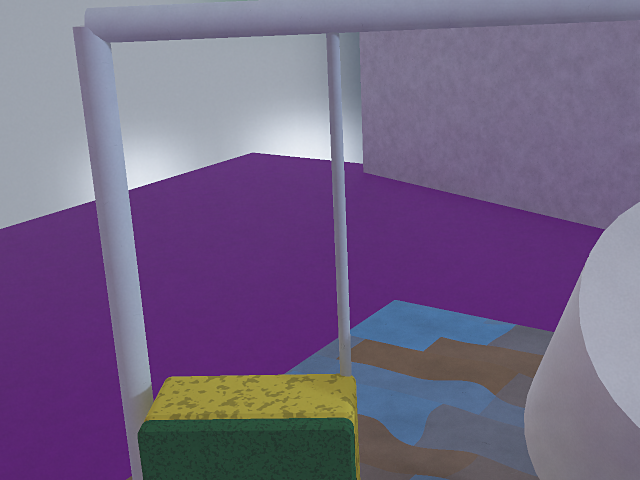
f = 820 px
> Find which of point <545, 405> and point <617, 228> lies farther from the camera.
Point <545, 405>.
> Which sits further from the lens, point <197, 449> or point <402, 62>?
Point <402, 62>.
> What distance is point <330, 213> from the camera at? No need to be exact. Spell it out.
Four hundred sixty-four centimetres.
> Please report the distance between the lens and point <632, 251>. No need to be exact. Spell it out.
Twenty-three centimetres.
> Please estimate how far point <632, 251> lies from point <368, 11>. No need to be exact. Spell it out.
Ten centimetres.
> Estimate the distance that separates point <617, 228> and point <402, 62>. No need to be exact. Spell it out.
Four hundred ninety-five centimetres.
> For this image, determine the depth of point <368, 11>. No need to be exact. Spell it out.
Twenty-three centimetres.
